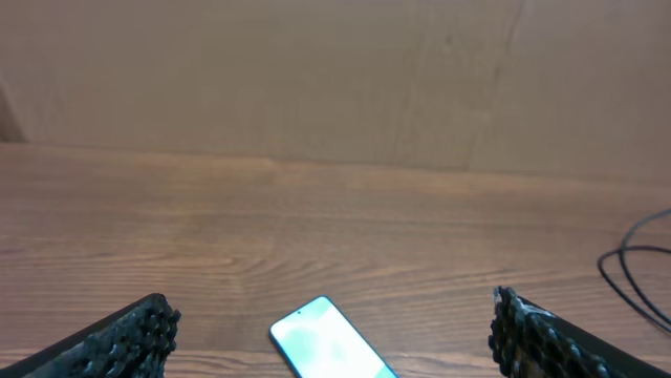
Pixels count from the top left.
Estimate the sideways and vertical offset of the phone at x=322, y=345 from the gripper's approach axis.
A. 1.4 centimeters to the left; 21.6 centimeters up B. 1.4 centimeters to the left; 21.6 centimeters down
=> B
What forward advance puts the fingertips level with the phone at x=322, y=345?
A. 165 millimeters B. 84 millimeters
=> A
